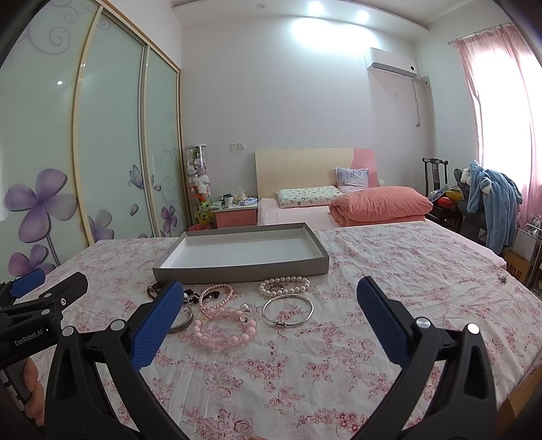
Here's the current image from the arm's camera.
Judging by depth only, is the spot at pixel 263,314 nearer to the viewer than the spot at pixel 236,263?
yes
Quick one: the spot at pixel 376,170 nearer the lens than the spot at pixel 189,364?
no
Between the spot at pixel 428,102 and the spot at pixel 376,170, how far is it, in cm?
Looks like 158.2 cm.
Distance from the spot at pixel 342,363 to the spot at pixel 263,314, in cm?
About 13.1 cm.
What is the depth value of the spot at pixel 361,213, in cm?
I'd say 122.4 cm.
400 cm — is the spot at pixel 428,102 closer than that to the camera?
yes
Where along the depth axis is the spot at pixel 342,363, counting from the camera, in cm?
I'd say 17.4 cm.
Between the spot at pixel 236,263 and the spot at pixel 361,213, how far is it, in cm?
They're about 103.7 cm apart.
